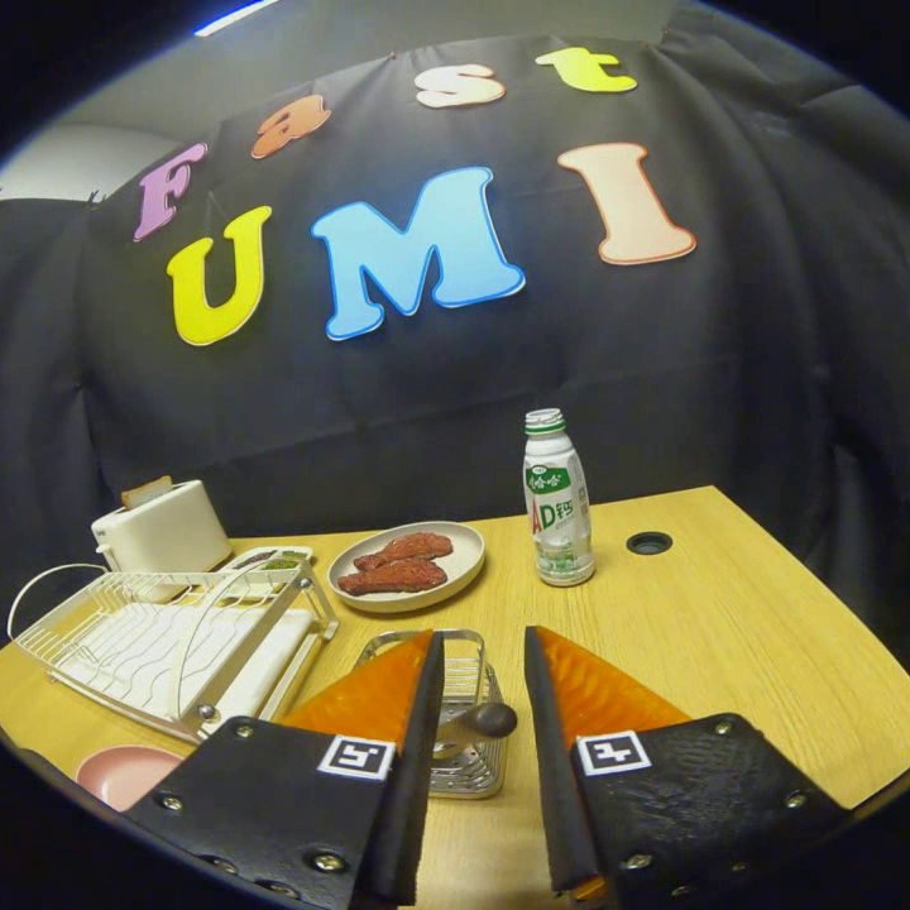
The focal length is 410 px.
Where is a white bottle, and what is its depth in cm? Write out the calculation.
Location: (558, 498)
Endpoints: (526, 502), (587, 492)
Size in pixels = sqrt((587 - 526)^2 + (502 - 492)^2) = 62 px
Real size ≈ 5.9 cm
Depth = focal length * real size / size in pixels = 410 * 5.9 / 62 = 39.0 cm
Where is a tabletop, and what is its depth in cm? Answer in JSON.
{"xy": [742, 632], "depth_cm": 26.5}
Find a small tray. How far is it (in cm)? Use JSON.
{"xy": [269, 554], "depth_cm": 60.9}
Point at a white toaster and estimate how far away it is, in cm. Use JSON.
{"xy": [161, 530], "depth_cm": 48.4}
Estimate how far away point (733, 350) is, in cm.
54.8
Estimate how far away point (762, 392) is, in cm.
55.8
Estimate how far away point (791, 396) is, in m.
0.55
